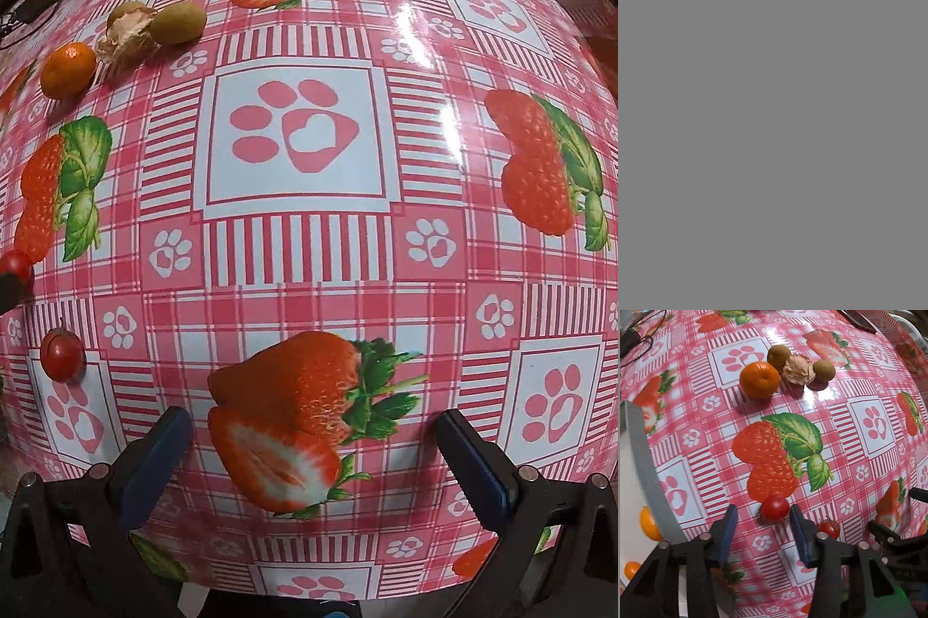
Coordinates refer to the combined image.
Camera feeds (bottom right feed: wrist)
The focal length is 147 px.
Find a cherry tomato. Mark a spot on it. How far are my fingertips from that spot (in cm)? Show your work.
Where the fingertips would meet: pixel (763, 509), depth ≈ 13.1 cm
Cherry tomato: pixel (775, 507), depth ≈ 11.8 cm
Forward = object depth - fingertip depth = 11.8 - 13.1 = -1.3 cm
Right of the fingertips ≈ 1.0 cm
Down from the fingertips ≈ -0.5 cm
Total distance = √(forward² + right² + down²) = √((-1.3)² + 1.0² + (-0.5)²) = 1.7 cm
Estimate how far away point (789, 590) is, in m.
0.14
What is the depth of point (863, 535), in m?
0.14
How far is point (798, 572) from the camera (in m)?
0.14
